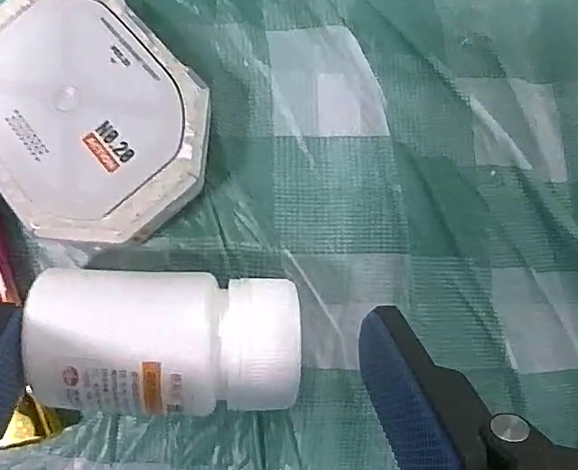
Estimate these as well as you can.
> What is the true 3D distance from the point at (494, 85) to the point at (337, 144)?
5.2 cm.
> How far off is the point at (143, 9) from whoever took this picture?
13.8 cm.
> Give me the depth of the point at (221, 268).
13.9 cm.
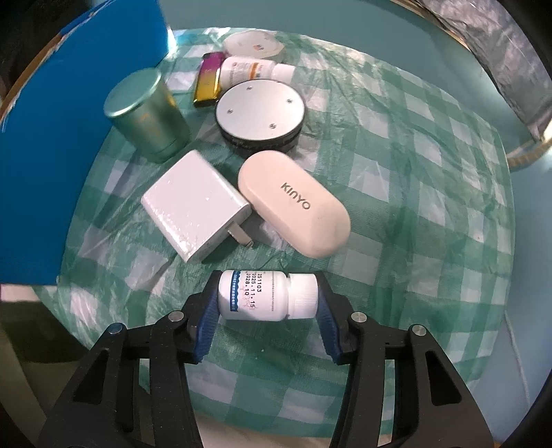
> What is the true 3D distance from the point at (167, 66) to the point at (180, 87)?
5.8 cm.
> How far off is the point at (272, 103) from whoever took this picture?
12.9 cm.
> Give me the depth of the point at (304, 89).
16.9 cm.
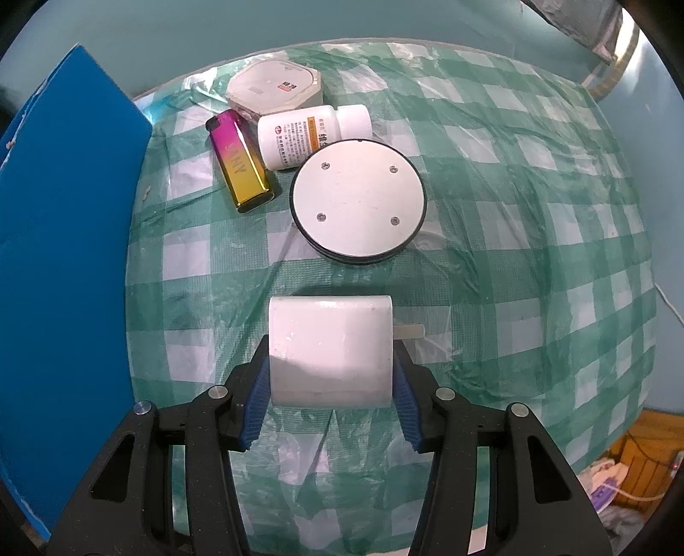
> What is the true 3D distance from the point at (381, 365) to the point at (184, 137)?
19.6 cm.
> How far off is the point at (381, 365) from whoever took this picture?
10.2 cm.
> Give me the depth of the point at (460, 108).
14.6 cm.
